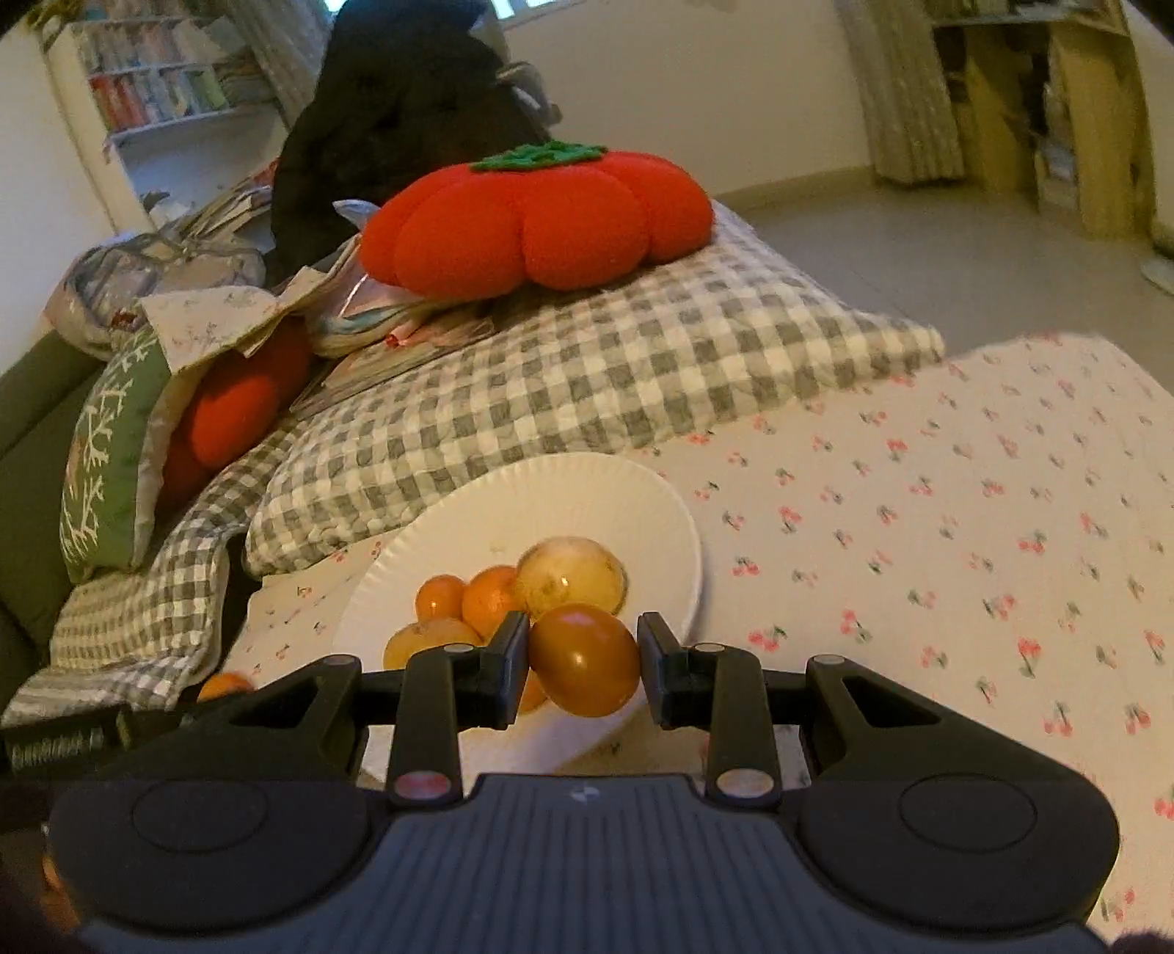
Prompt: For the orange tomato at pixel [585, 657], is its width over 0.04 m? Reply YES or NO.
Response: NO.

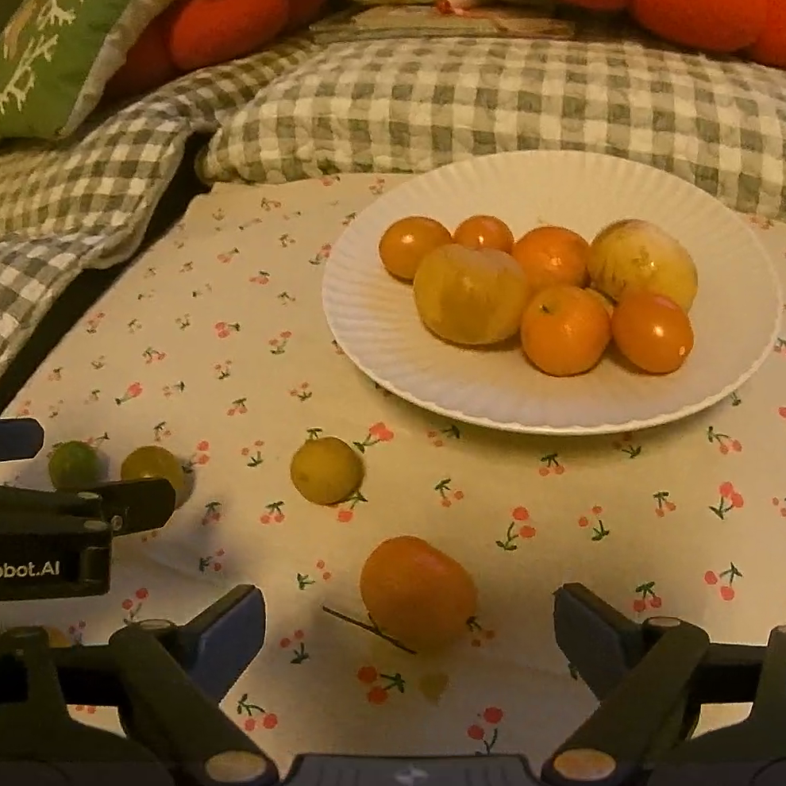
Prompt: For the yellow-green fruit at pixel [327, 471], is its width over 0.01 m? Reply YES or NO.
Response: YES.

